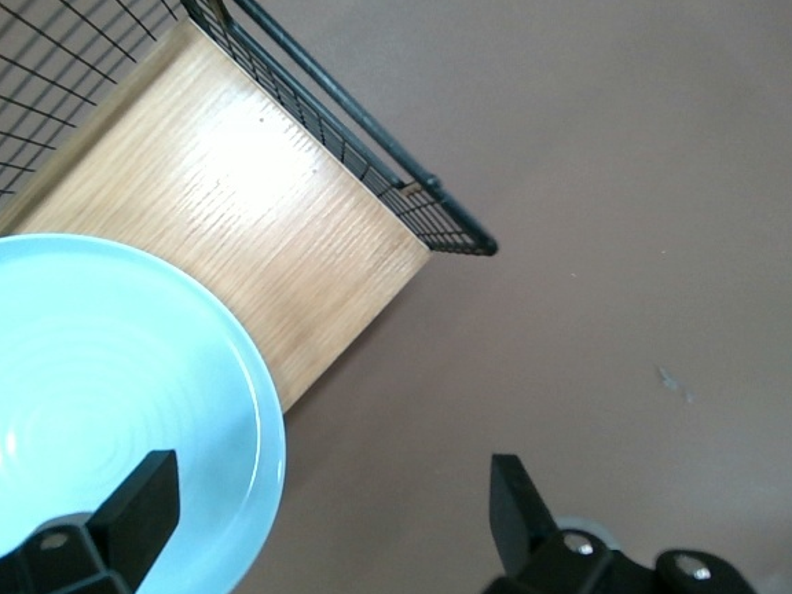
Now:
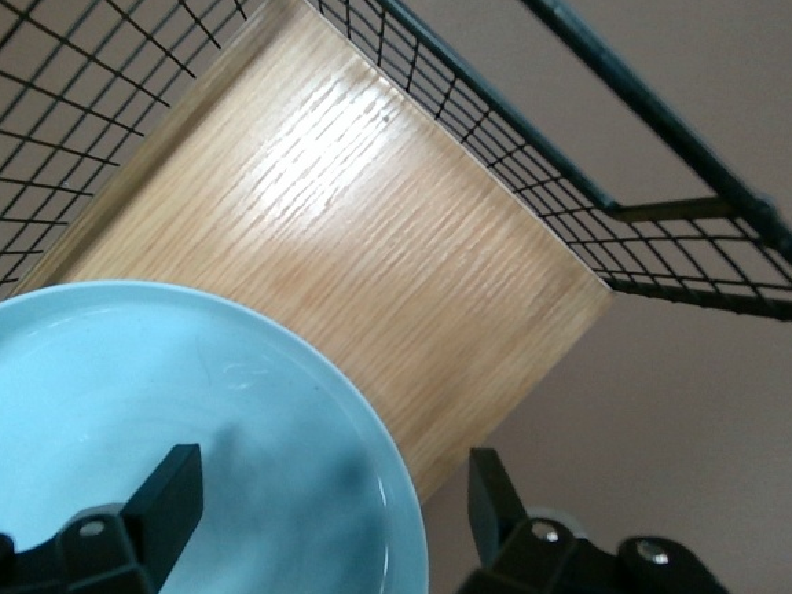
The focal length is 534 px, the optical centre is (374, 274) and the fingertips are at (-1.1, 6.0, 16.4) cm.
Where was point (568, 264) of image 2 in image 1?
[396, 230]
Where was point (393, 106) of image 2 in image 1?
[267, 111]
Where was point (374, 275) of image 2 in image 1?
[252, 236]
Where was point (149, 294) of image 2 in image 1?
[79, 245]
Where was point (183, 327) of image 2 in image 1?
[103, 269]
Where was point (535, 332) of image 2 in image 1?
[372, 279]
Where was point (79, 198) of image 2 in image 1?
[23, 173]
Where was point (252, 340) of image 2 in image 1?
[154, 279]
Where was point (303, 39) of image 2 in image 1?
[199, 58]
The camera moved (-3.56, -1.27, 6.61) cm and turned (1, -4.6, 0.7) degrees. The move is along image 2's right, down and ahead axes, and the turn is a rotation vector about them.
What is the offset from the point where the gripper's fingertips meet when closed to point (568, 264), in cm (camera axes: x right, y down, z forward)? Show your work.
Match in image 1: (396, 230)
Lens distortion: small
Corrected for the turn = (396, 230) rotated by (-1, 4.6, -0.7) degrees = (439, 239)
Shift in x = 439 - 568 = -129 px
Pixels from centre = 439 - 374 = 65 px
Depth = (focal length * move right - pixels from centre * move ahead) / shift = (534 * (-3.56) - 65 * 6.61) / (-129) = (-1901.04 - 429.65) / (-129) = -2330.69 / (-129) = 18.1 cm
Right of the camera = (x - centre x) * depth / focal length = (568 - 374) * 18.1 / 534 = 6.6 cm
Down from the camera = (y - centre y) * depth / focal length = (264 - 274) * 18.1 / 534 = -0.3 cm
Offset = (right, down, depth) - fingertips = (6.6, -0.3, 18.1) - (-1.1, 6.0, 16.4) = (7.7, -6.3, 1.7) cm
Between the fingers? no
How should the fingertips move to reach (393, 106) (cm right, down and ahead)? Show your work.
Match in image 1: (267, 111)
Lens distortion: small
Corrected for the turn = (267, 111) rotated by (-1, 4.6, -0.7) degrees = (310, 124)
Shift in x = 310 - 393 = -83 px
Pixels from centre = 310 - 374 = -64 px
Depth = (focal length * move right - pixels from centre * move ahead) / shift = (534 * (-3.56) - (-64) * 6.61) / (-83) = (-1901.04 - (-423.04)) / (-83) = -1478 / (-83) = 17.8 cm
Right of the camera = (x - centre x) * depth / focal length = (393 - 374) * 17.8 / 534 = 0.6 cm
Down from the camera = (y - centre y) * depth / focal length = (106 - 274) * 17.8 / 534 = -5.6 cm
Offset = (right, down, depth) - fingertips = (0.6, -5.6, 17.8) - (-1.1, 6.0, 16.4) = (1.7, -11.6, 1.4) cm
Between the fingers? no
